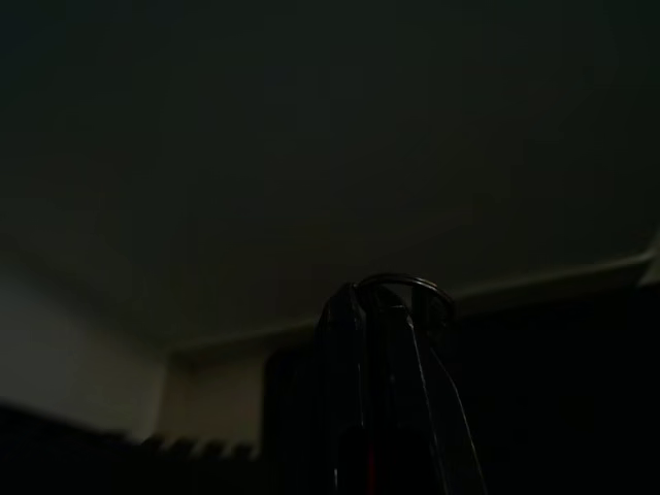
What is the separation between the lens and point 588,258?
2.380 feet

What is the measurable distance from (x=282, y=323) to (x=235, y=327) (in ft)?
0.300

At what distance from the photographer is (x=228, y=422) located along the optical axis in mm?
792

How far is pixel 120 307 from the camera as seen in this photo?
0.737 metres

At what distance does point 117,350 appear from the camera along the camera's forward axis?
2.473 feet

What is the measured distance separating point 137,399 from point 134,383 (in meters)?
0.030

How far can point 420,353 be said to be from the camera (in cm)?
7.5

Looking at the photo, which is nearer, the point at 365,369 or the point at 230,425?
the point at 365,369

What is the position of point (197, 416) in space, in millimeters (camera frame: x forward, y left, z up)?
(814, 263, -329)

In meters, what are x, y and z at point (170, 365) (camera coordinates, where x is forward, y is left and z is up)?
(0.832, 0.322, -0.234)

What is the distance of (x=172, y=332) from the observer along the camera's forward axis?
0.801 meters

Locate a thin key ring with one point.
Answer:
(396, 288)

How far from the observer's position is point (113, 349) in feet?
2.457

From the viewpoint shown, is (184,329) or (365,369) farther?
(184,329)

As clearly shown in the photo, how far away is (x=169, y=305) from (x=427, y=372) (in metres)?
0.741

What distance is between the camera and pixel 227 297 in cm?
73.2

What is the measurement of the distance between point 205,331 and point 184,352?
0.086m
